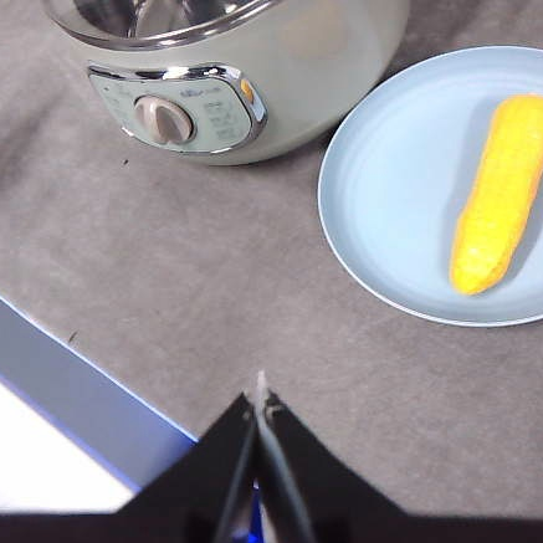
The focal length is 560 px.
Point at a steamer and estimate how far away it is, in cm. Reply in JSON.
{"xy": [225, 75], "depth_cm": 33.1}
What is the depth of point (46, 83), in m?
0.552
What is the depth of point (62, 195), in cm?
48.8
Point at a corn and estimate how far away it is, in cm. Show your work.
Position in the image: (503, 191)
Endpoints: (469, 295), (536, 96)
Size in the image = √((536 − 469)² + (295 − 96)²) = 210 px
Actual size ≈ 12.8 cm
Depth = focal length × actual size ÷ size in the image = 560 × 12.8 ÷ 210 = 34.1 cm
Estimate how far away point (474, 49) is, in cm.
38.3
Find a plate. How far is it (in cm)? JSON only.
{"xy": [398, 163], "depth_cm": 39.3}
